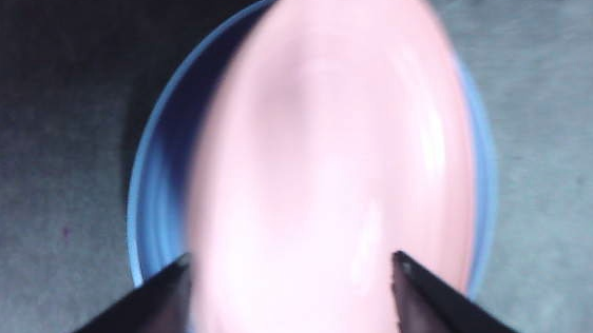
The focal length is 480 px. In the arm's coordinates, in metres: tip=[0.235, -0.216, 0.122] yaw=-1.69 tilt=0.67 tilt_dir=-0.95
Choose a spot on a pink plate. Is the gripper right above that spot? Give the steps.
Pink plate: pixel (332, 163)
Going straight down, the gripper lands at: (228, 249)
Gap right in the image ≈ 0.061 m
Gap up in the image ≈ 0.031 m
Image right, in the arm's axes = (cos(yaw), sin(yaw)) = (cos(-1.69), sin(-1.69)) = (-0.119, -0.993)
Image up, in the arm's axes = (-sin(yaw), cos(yaw)) = (0.993, -0.119)
Move = gap right × image right + gap up × image up = 0.061 × (-0.119, -0.993) + 0.031 × (0.993, -0.119) = (0.024, -0.064) m
Goal = tip + move = (0.235, -0.216) + (0.024, -0.064) = (0.259, -0.280) m
Length of the move = √(0.024² + (-0.064)²) = 0.068 m
Lined up (within 0.02 m)? 0.068 ≥ 0.02, so no
